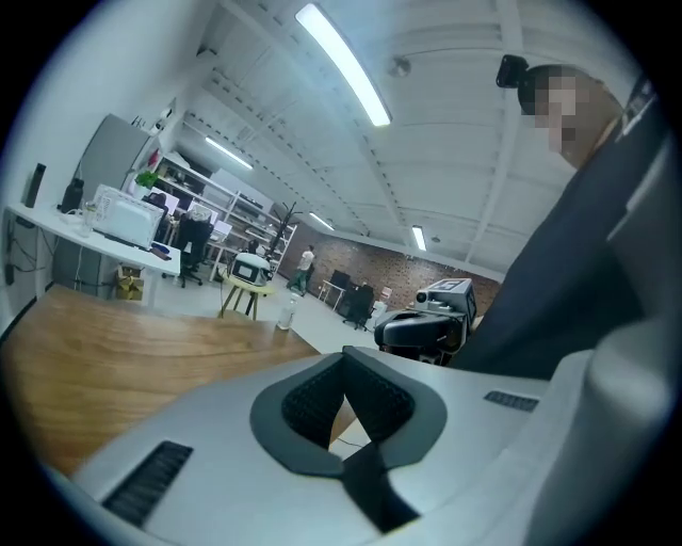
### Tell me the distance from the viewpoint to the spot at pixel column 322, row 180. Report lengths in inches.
about 129 in

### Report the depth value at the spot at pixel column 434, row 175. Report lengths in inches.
about 76 in

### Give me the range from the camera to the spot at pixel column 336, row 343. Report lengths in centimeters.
about 275 cm

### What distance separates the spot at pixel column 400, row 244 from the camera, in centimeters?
about 493 cm

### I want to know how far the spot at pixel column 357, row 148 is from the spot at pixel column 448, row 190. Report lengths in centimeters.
about 150 cm

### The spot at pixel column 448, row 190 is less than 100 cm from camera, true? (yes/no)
no

